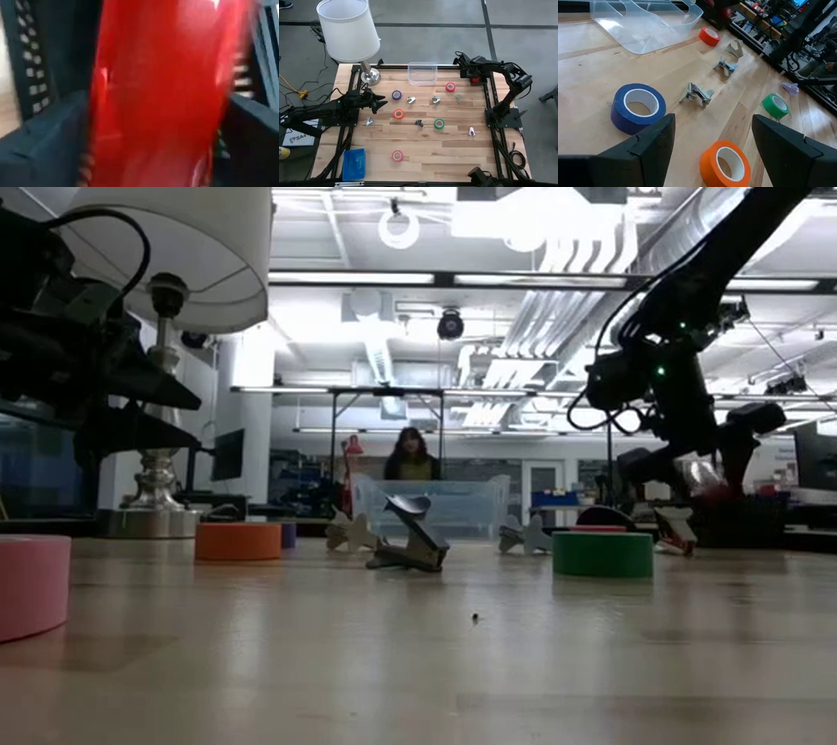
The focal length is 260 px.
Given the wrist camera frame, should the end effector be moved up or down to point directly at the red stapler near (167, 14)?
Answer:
Nudge it up.
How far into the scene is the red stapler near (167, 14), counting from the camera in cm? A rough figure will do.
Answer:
I'd say 8 cm.
